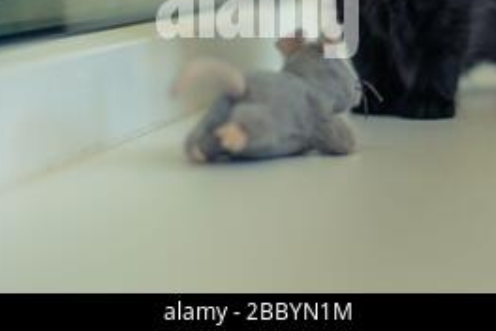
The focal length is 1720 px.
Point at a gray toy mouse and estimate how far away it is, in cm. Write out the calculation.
Position in the image: (275, 106)
Edges: (188, 136), (359, 91)
Size in the image = sqrt((359 - 188)**2 + (136 - 91)**2) = 177 px
Physical size ~ 8.3 cm
Distance = focal length * physical size / size in the image = 1720 * 8.3 / 177 = 80.7 cm
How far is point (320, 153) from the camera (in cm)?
83.4
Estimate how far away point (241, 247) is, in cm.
67.9
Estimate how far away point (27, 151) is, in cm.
78.3
